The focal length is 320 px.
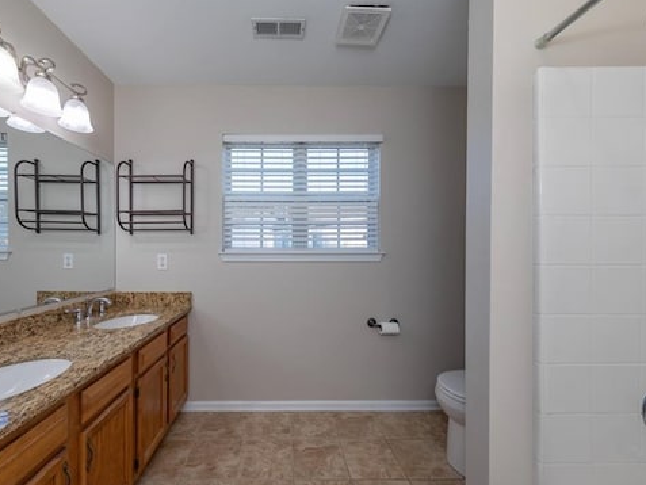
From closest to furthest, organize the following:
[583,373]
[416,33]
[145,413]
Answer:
1. [583,373]
2. [145,413]
3. [416,33]

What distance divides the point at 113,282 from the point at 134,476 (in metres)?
1.29

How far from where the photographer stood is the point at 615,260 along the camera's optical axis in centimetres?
117

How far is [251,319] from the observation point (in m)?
2.33

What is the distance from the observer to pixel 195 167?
90.0 inches

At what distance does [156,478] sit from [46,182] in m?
1.69

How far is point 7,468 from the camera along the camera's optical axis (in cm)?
69

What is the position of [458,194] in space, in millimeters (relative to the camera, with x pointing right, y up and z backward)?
(970, 348, -2569)

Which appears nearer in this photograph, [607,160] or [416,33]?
[607,160]

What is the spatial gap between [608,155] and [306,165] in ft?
5.43

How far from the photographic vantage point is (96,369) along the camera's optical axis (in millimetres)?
1034

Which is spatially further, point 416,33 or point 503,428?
point 416,33

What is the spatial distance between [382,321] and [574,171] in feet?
5.14

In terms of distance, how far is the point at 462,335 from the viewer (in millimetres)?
2552

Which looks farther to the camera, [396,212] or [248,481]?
[396,212]

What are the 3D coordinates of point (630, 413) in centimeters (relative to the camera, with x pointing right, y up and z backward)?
(98, -56, -117)

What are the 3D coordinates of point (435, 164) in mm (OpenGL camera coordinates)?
(797, 567, -2545)

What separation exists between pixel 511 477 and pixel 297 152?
2113 mm

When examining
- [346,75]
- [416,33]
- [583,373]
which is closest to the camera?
[583,373]

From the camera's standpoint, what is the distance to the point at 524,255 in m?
1.19

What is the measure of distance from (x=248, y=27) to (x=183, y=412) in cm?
253

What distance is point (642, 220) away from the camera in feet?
3.86

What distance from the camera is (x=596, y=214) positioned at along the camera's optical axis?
117 cm
